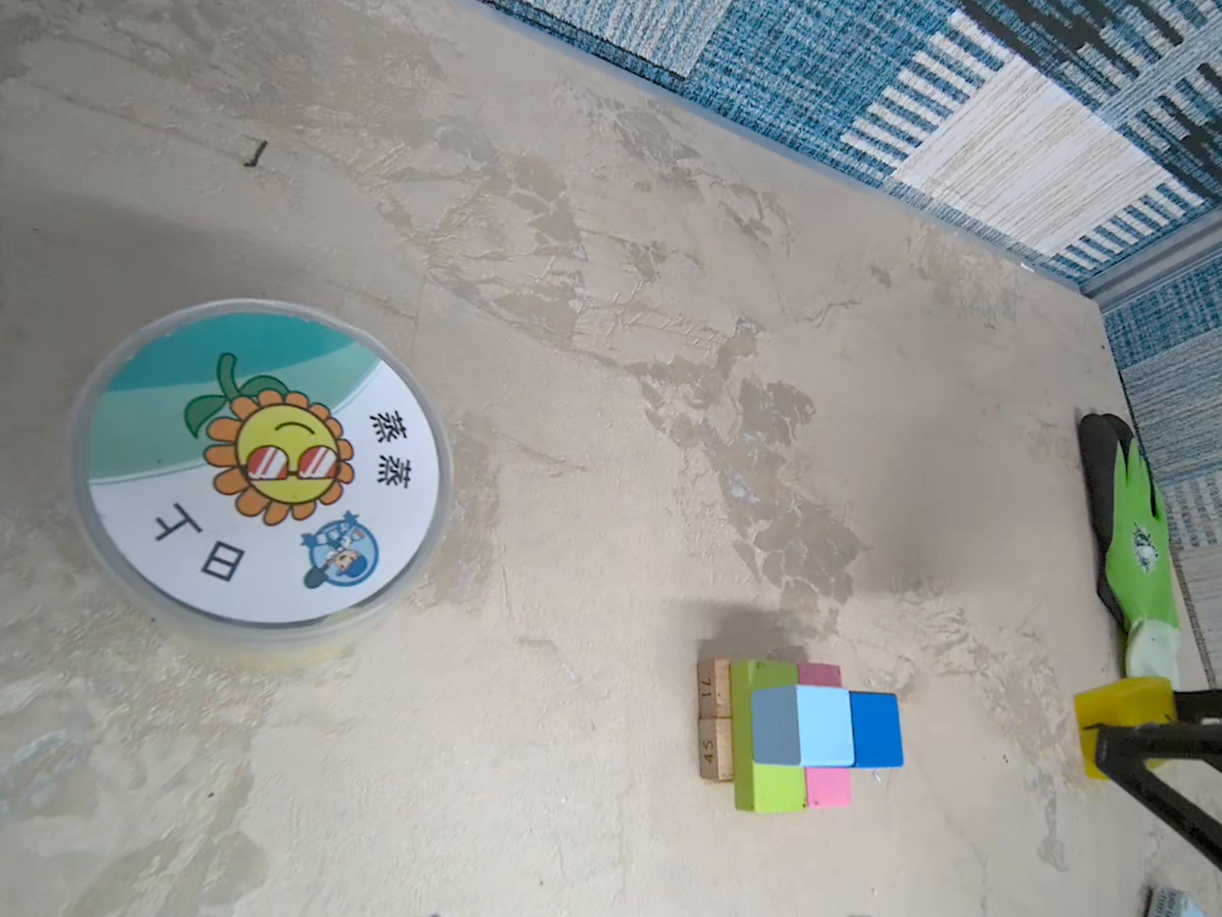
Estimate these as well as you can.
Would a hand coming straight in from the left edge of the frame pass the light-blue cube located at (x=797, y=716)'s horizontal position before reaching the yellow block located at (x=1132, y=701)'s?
yes

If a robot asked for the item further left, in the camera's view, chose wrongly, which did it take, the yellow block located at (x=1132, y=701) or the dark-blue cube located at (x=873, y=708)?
the yellow block

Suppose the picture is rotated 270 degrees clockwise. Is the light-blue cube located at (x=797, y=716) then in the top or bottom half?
top

